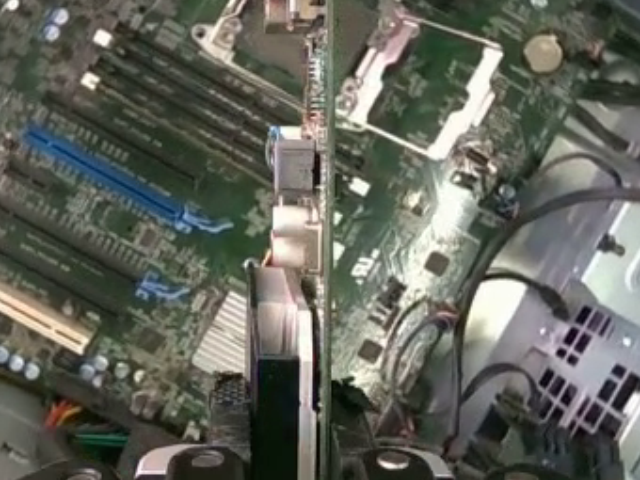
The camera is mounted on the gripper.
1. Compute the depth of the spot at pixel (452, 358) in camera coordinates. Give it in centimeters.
41.0 centimetres
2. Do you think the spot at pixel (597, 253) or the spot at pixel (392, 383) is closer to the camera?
the spot at pixel (597, 253)
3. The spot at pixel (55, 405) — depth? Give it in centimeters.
36.5 centimetres
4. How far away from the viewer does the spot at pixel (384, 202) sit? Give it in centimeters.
39.5 centimetres
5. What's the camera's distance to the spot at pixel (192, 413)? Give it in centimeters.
39.7 centimetres
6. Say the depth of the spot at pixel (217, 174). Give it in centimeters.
38.1 centimetres
